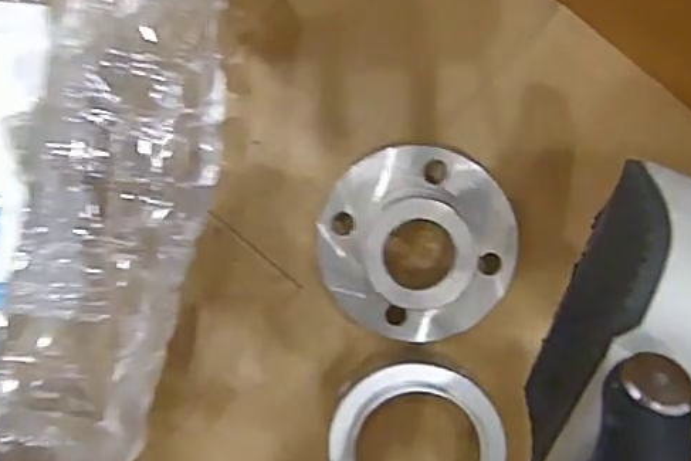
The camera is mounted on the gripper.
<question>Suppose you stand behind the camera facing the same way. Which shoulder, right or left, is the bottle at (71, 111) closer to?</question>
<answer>Left.</answer>
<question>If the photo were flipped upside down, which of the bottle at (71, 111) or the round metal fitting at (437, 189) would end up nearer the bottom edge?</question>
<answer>The bottle.</answer>
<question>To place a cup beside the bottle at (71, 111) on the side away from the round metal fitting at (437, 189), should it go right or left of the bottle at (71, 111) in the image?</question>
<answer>Left.</answer>
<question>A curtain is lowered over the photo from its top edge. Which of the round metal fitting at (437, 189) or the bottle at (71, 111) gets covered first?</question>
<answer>The bottle.</answer>
